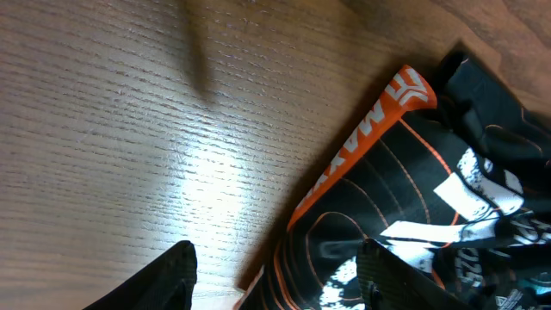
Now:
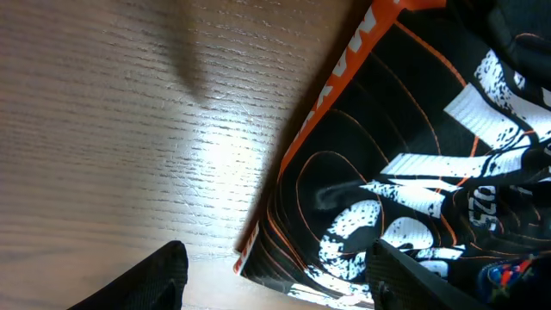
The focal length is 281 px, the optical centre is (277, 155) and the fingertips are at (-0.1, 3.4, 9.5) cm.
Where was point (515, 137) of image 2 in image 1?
[486, 213]
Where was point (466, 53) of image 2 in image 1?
[451, 150]
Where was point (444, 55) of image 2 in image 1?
[436, 150]
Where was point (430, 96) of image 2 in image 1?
[423, 180]
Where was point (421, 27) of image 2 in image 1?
[419, 126]
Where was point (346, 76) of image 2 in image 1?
[357, 153]
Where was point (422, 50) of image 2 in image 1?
[419, 144]
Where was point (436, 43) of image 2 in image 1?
[431, 140]
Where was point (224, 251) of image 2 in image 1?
[228, 290]
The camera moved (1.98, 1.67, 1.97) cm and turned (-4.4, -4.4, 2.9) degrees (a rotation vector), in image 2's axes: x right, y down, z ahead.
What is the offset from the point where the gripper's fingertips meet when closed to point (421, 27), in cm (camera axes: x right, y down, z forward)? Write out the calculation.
Same point in image 1: (419, 126)
Lens distortion: small
Without the rotation = (419, 126) rotated by (4.4, 4.4, -2.9) degrees = (447, 94)
Shift in y = 94 − 27 = 67 px
Pixels from centre = 94 − 155 = -61 px
Depth = (focal length × move down − pixels from centre × move ahead) / shift = (281 × 1.67 − (-61) × 1.97) / 67 = (469.27 − (-120.17)) / 67 = 589.44 / 67 = 8.8 cm
Right of the camera = (x − centre x) × depth / focal length = (421 − 277) × 8.8 / 281 = 4.5 cm
Down from the camera = (y − centre y) × depth / focal length = (27 − 155) × 8.8 / 281 = -4.0 cm
From the fingertips = (right, down, depth) − fingertips = (4.5, -4.0, 8.8) − (-0.1, 3.4, 9.5) = (4.6, -7.4, -0.7) cm
Between the fingers? no
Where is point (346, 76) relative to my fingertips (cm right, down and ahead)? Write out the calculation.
Same point in image 1: (357, 153)
Lens distortion: small
Without the rotation = (357, 153) rotated by (4.4, 4.4, -2.9) degrees = (381, 126)
Shift in y = 126 − 76 = 50 px
Pixels from centre = 126 − 155 = -29 px
Depth = (focal length × move down − pixels from centre × move ahead) / shift = (281 × 1.67 − (-29) × 1.97) / 50 = (469.27 − (-57.13)) / 50 = 526.4 / 50 = 10.5 cm
Right of the camera = (x − centre x) × depth / focal length = (346 − 277) × 10.5 / 281 = 2.6 cm
Down from the camera = (y − centre y) × depth / focal length = (76 − 155) × 10.5 / 281 = -3.0 cm
From the fingertips = (right, down, depth) − fingertips = (2.6, -3.0, 10.5) − (-0.1, 3.4, 9.5) = (2.7, -6.4, 1.0) cm
Between the fingers? no
